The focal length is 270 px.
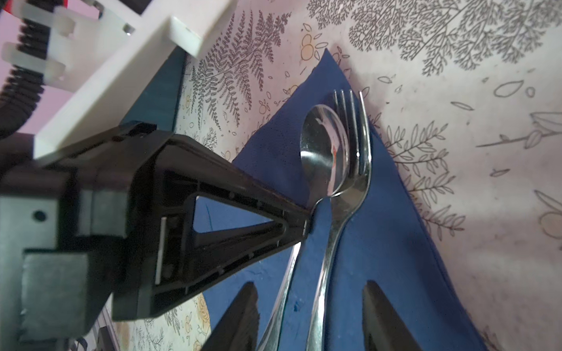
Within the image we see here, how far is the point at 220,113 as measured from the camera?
24.2cm

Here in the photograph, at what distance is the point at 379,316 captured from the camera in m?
0.076

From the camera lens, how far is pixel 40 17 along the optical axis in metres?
0.099

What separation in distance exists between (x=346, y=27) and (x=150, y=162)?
4.54 inches

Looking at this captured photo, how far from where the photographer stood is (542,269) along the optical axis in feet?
0.260

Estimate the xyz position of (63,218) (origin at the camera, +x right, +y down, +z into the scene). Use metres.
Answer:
(-0.058, 0.010, 0.080)

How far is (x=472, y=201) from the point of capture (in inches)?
3.68

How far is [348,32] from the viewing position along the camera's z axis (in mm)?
136

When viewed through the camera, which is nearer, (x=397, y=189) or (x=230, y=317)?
(x=230, y=317)

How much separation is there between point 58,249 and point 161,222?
32 millimetres

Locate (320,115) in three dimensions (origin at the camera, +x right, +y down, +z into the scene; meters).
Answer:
(0.021, -0.029, 0.134)

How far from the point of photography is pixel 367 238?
12.3 centimetres

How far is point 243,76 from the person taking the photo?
0.706ft

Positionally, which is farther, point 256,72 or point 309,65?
point 256,72

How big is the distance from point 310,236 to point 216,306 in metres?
0.120

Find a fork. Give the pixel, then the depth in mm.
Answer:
(360, 144), 123 mm

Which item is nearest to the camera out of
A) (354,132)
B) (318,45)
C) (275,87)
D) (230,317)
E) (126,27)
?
(230,317)

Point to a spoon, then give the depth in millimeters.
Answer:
[325, 149], 134 millimeters

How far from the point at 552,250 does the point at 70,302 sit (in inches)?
5.67
